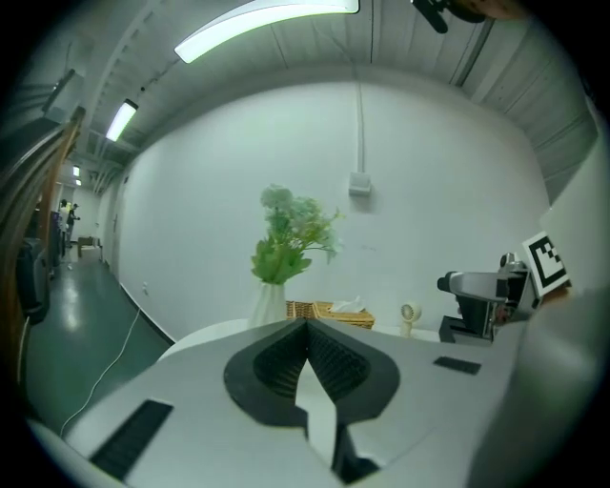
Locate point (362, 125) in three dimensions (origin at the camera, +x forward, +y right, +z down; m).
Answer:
(0.601, 0.306, -0.641)

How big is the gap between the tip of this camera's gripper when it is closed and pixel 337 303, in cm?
36.0

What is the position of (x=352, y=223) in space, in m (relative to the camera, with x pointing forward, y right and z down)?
(0.593, 0.202, -0.095)

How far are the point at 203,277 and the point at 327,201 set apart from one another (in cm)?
84.5

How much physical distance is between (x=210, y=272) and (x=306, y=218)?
0.84 metres

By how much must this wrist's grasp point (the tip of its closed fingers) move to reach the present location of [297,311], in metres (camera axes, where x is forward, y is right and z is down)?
(0.359, -0.032, 0.172)

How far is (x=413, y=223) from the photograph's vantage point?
532 millimetres

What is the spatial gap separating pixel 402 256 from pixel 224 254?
2.899 feet

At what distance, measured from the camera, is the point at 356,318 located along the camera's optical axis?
378 millimetres

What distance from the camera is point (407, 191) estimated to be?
543 mm

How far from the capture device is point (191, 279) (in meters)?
0.81

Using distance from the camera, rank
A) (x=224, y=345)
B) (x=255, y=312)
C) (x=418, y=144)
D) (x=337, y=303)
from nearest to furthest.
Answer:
(x=224, y=345) → (x=255, y=312) → (x=337, y=303) → (x=418, y=144)

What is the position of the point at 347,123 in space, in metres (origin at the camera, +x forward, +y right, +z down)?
(0.622, 0.229, -0.663)

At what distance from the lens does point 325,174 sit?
63.3 centimetres

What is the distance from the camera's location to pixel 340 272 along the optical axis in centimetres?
59.1

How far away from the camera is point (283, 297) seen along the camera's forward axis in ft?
0.76

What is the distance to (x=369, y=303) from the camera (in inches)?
21.84

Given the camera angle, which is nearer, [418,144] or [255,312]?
[255,312]

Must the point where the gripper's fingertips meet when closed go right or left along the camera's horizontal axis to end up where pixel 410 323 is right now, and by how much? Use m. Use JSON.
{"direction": "right", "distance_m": 0.352}

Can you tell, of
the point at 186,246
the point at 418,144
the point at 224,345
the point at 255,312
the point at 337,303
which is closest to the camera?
the point at 224,345

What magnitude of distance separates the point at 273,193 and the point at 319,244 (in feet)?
0.30

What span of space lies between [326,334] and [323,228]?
0.13m

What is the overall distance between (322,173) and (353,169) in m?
0.14

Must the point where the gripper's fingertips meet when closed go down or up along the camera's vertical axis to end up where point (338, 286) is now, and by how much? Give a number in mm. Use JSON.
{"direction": "down", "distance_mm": 120}

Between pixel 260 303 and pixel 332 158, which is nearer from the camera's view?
pixel 260 303

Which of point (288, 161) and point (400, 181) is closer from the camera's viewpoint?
point (400, 181)

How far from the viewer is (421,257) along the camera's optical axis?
0.52 meters
